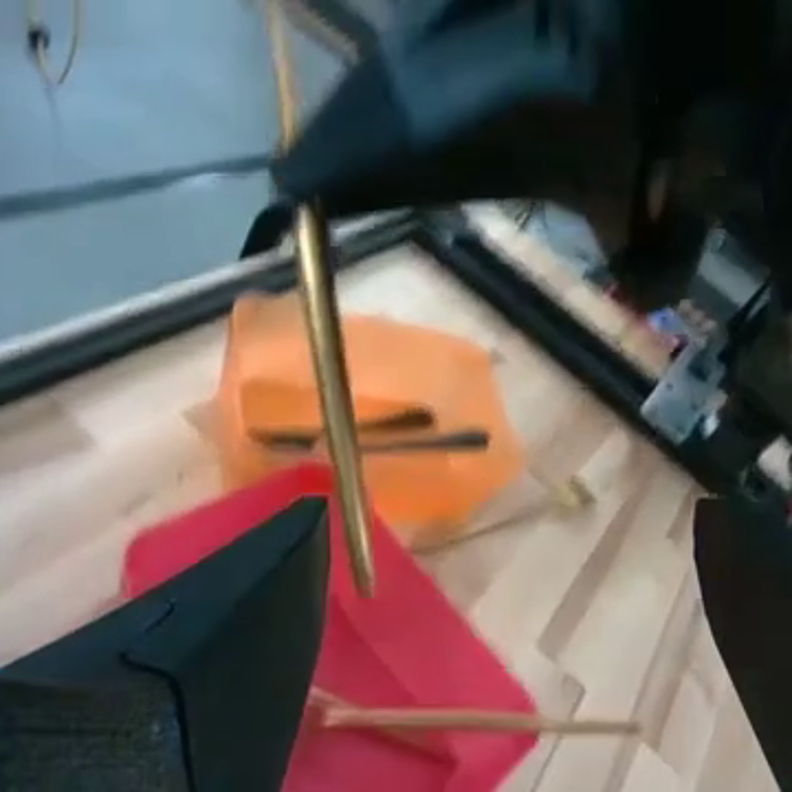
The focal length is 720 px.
Query: Horizontal alignment with the orange bin at 416,370 requires moving which way, left or right?
Result: For the orange bin at 416,370, it's left.
